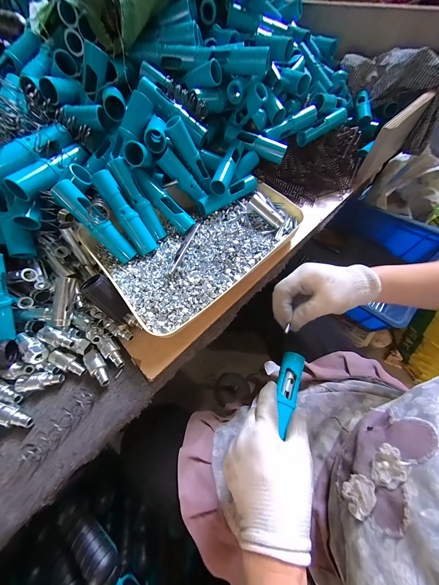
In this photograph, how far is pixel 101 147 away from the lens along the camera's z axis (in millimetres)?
306

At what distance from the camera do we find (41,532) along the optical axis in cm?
32.7

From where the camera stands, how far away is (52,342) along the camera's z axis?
270 millimetres

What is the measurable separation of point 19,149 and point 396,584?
55.7 cm

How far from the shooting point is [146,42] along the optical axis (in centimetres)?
32.5

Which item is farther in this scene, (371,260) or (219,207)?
(371,260)

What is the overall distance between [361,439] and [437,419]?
0.082 metres

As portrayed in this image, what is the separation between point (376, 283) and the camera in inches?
9.60

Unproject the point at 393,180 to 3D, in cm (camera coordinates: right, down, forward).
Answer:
(63.4, -40.9, 72.6)

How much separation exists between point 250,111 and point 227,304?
1.138 feet

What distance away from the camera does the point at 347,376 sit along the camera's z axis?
380 mm

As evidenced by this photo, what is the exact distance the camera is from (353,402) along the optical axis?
0.327 metres

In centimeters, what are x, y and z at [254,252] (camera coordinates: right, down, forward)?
(5.7, -6.4, 32.0)

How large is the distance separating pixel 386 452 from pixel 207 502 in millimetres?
264

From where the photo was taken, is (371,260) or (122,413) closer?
(122,413)

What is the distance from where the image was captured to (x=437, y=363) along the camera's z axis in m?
0.688

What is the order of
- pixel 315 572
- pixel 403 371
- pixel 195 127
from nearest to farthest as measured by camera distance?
1. pixel 315 572
2. pixel 195 127
3. pixel 403 371

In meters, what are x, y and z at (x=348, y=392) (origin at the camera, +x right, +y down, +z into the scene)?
(0.230, 0.178, 0.355)

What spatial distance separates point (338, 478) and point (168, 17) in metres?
0.703

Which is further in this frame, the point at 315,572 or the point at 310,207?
the point at 310,207

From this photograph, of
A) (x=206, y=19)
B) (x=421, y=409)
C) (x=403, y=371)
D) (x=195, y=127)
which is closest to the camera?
(x=421, y=409)

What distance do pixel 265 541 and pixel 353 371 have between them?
1.040 ft

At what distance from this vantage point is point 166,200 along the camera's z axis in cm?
32.4
